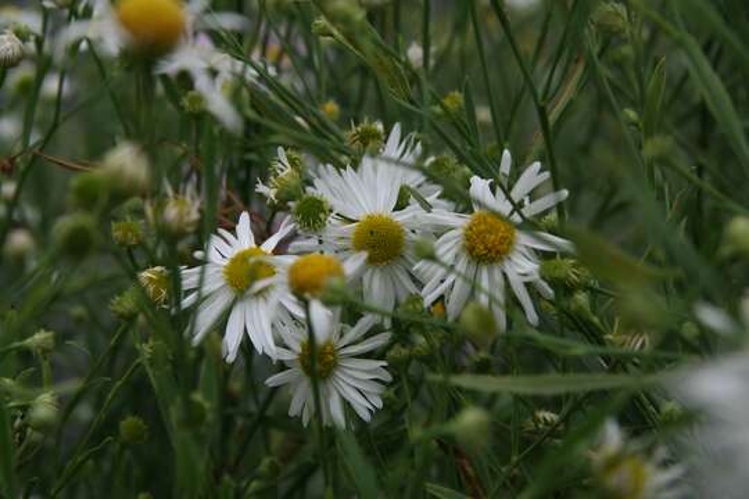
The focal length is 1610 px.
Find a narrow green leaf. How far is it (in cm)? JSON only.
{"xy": [545, 381], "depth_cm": 26.2}
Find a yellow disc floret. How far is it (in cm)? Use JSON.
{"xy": [312, 273], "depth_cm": 29.0}
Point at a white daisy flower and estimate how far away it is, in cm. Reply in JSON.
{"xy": [493, 247], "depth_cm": 32.5}
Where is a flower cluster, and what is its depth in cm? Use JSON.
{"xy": [368, 266], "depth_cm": 32.6}
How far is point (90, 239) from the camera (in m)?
0.257
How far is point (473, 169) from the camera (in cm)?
32.5
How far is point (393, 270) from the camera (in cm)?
32.8
